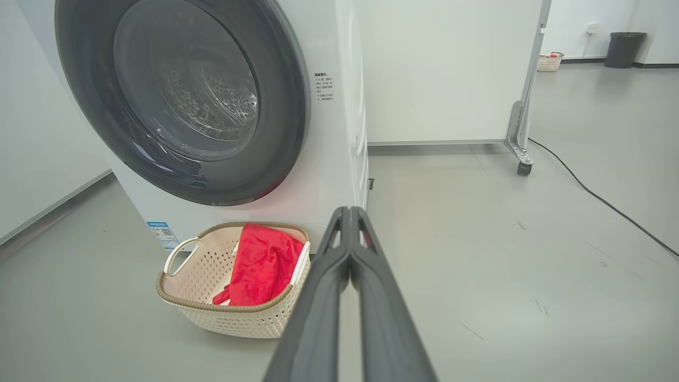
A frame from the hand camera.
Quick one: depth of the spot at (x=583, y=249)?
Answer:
Maybe 25.1 in.
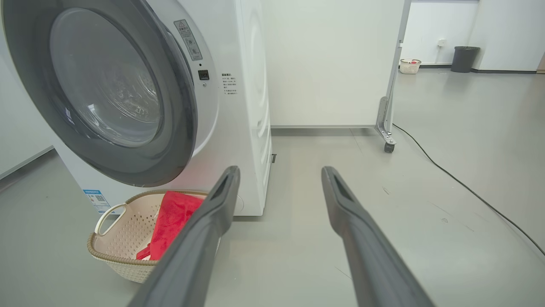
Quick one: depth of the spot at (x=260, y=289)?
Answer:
Maybe 19.7 in.
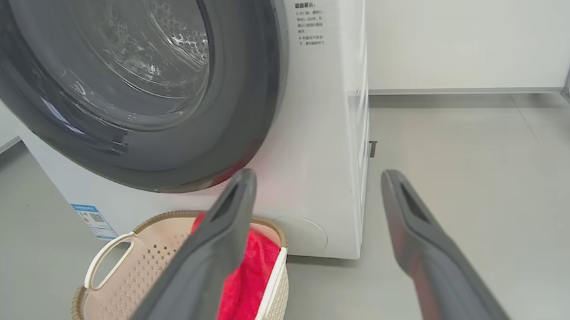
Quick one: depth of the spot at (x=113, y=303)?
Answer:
Maybe 19.1 in.
